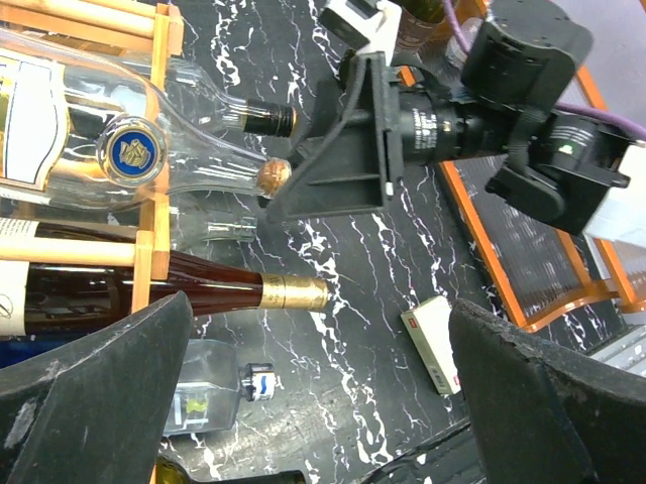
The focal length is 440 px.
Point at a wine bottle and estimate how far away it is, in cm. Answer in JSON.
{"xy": [14, 136], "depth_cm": 20.4}
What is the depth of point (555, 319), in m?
0.678
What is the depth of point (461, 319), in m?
0.133
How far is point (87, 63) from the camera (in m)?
0.230
